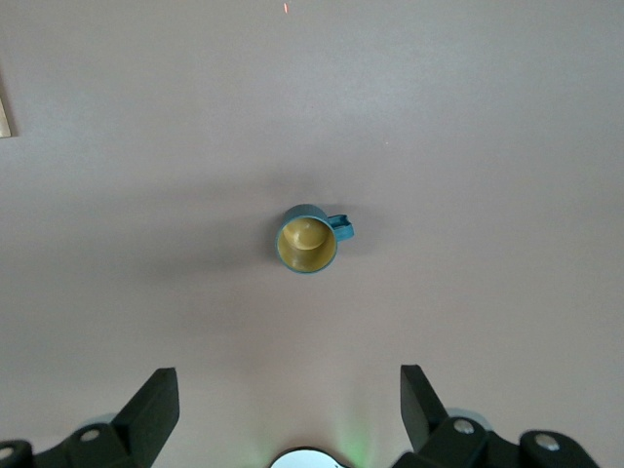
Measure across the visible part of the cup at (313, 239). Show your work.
Real span ~ 9.1 cm
Edge pixels: (303, 273), (322, 211)
Apparent span = sqrt((322 - 303)**2 + (273 - 211)**2) = 65 px
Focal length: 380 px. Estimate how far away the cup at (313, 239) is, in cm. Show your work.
Distance from the camera = focal length * real span / apparent span = 380 * 9.1 / 65 = 53.2 cm
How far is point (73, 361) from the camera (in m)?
0.649
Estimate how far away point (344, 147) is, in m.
0.557
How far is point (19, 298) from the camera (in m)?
0.616
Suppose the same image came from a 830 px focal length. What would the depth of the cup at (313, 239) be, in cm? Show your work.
Distance from the camera = focal length * real span / apparent span = 830 * 9.1 / 65 = 116.2 cm
